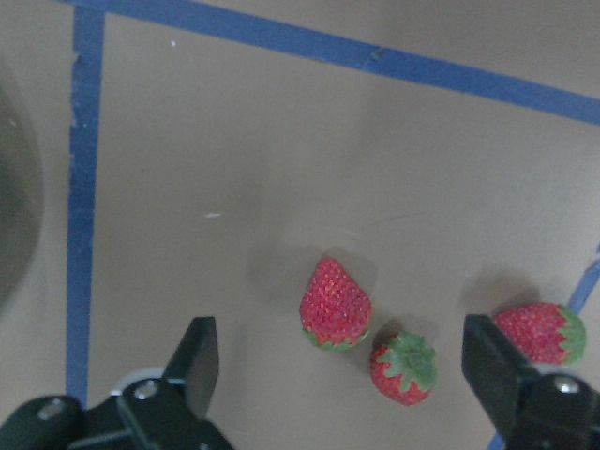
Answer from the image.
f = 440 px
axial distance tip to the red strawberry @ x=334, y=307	21 mm
